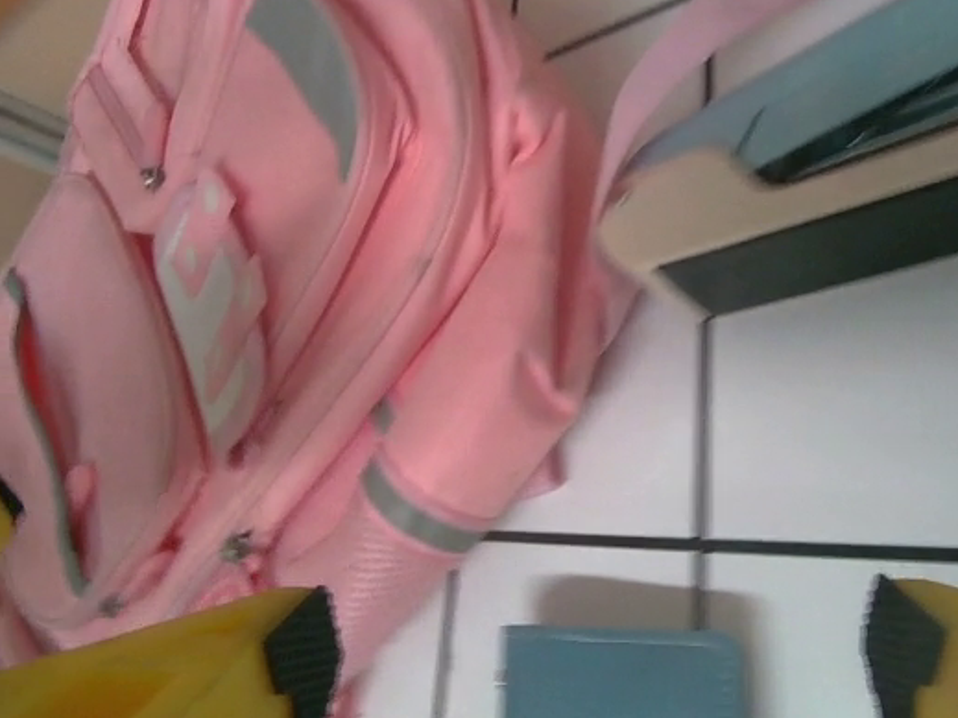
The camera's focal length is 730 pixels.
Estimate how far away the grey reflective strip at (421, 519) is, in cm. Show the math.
True size ~ 4.0 cm
Edge pixels: (362, 479), (467, 551)
Size in the image = sqrt((467 - 362)**2 + (551 - 479)**2) = 127 px
Depth = focal length * true size / size in the image = 730 * 4.0 / 127 = 23.0 cm
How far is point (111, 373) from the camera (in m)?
0.330
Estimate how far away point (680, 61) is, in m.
0.203
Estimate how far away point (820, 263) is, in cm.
19.5
